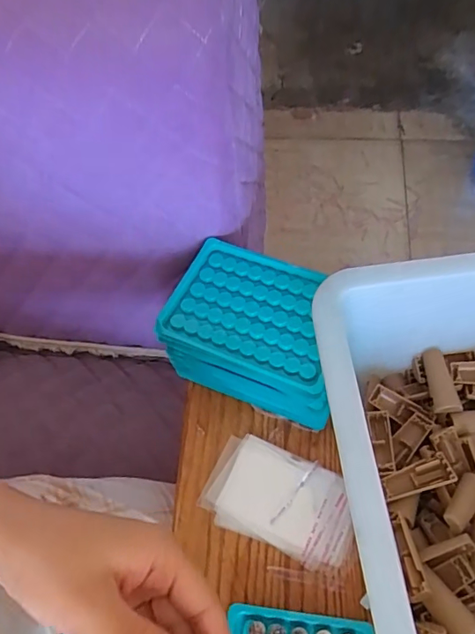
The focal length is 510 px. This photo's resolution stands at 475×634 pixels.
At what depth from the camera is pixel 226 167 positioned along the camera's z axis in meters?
0.373

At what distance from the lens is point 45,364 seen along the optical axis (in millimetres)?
567

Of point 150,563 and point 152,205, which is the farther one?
point 152,205

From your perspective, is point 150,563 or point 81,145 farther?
point 81,145

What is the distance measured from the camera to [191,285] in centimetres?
39.5

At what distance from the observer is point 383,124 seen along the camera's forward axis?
4.172ft

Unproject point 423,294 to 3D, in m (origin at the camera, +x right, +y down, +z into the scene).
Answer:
(0.124, -0.014, 0.333)

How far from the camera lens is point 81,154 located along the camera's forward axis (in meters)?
0.377

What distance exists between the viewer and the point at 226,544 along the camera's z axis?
36.7cm

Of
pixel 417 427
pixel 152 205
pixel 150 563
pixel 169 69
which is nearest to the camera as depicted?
pixel 150 563

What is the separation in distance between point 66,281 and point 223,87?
23.7cm

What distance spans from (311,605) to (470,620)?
10.4cm

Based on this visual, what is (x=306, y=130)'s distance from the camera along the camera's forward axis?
1322 millimetres

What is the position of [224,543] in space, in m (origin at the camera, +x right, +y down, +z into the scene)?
(-0.009, 0.167, 0.368)

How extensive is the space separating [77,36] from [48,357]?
0.358 meters

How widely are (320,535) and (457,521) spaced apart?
0.099 metres

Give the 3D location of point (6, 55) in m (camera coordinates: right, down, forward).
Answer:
(-0.146, -0.165, 0.331)

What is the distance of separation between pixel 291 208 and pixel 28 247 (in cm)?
87.7

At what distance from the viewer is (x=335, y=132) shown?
130.6cm

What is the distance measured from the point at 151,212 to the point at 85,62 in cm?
11.6

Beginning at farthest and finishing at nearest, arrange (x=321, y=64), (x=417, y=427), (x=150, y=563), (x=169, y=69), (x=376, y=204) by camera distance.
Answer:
1. (x=321, y=64)
2. (x=376, y=204)
3. (x=417, y=427)
4. (x=169, y=69)
5. (x=150, y=563)

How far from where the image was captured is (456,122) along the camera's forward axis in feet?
4.083
